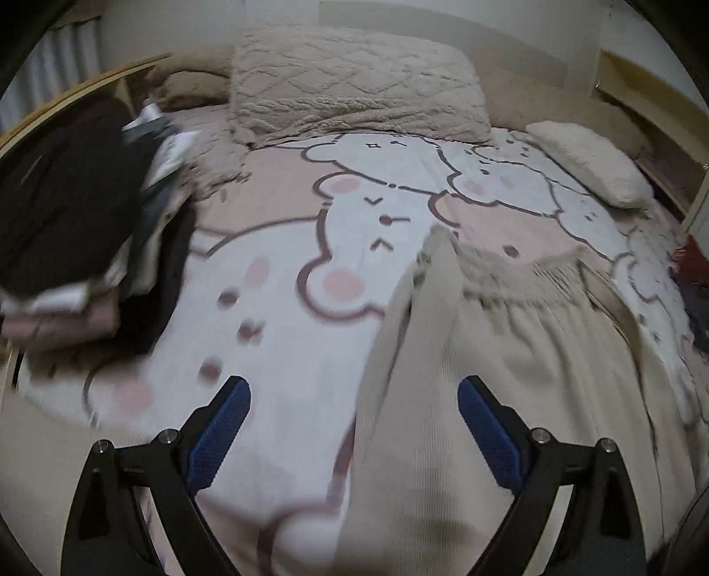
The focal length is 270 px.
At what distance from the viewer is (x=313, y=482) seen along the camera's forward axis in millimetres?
176

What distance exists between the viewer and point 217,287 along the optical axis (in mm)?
286

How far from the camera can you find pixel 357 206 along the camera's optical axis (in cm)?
37.1

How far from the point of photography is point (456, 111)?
0.51 m

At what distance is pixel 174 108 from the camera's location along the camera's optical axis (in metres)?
0.49

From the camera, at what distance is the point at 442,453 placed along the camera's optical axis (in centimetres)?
18.9

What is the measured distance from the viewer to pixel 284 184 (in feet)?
1.34

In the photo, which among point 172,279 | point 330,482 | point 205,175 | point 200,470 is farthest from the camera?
point 205,175

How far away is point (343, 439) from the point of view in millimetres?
199

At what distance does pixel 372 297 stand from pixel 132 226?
0.25 meters

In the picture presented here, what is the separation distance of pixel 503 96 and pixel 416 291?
856 millimetres

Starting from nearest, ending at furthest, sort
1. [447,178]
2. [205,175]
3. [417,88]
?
[205,175] → [447,178] → [417,88]

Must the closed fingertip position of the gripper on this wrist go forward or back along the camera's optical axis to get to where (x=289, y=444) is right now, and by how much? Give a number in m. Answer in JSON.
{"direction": "forward", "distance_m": 0.063}

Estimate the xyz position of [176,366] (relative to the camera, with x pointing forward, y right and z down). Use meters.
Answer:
(0.227, -0.176, 0.063)

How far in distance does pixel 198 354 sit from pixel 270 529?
17.7 centimetres

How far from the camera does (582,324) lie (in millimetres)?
256

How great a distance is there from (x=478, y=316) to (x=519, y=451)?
21.1 cm

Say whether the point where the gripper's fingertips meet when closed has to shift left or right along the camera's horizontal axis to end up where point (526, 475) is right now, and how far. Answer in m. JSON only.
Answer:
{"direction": "right", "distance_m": 0.049}

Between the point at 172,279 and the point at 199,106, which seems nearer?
the point at 172,279

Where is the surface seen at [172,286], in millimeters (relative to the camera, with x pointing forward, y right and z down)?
(265, -208, -20)

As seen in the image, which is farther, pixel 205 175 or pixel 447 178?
pixel 447 178

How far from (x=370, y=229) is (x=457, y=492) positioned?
1.017 feet

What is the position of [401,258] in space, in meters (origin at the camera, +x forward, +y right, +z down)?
(0.313, 0.058, -0.052)

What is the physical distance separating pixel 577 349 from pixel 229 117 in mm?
767

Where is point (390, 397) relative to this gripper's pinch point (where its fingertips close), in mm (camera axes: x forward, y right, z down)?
(84, 32, 43)

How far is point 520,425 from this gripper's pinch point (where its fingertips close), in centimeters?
8.2

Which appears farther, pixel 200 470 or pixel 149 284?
pixel 149 284
